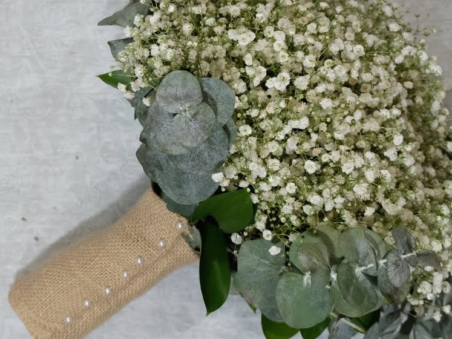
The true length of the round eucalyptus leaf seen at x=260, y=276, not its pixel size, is 4.9 centimeters.
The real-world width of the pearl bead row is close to 0.5 centimeters.
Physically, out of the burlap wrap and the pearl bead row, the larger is the burlap wrap.
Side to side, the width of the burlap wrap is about 5.3 centimeters.
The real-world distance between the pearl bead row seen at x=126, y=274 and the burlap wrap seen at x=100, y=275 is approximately 1.8 centimeters.
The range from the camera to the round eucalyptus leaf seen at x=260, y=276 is 47.5 centimeters.
